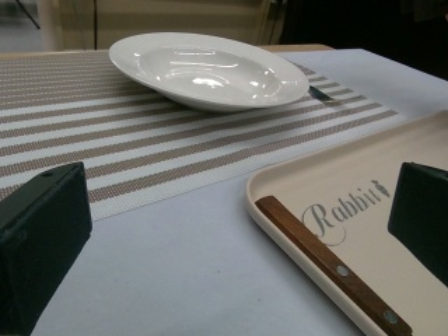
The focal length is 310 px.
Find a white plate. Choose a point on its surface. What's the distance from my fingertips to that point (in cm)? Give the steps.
Where the fingertips would meet: at (234, 173), depth: about 11.2 cm
White plate: at (216, 73), depth: about 37.9 cm
Ahead = object depth - fingertip depth = 37.9 - 11.2 = 26.7 cm
Right of the fingertips: about 0.2 cm
Down from the fingertips: about -12.0 cm
Distance = sqrt(ahead^2 + right^2 + down^2) = sqrt(26.7^2 + 0.2^2 + (-12.0)^2) = 29.3 cm
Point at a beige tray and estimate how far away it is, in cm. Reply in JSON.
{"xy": [447, 142], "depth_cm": 33.7}
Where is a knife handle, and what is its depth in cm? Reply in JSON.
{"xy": [321, 255], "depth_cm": 16.5}
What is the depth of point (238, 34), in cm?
190.7
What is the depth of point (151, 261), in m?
0.160
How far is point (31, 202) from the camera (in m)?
0.066
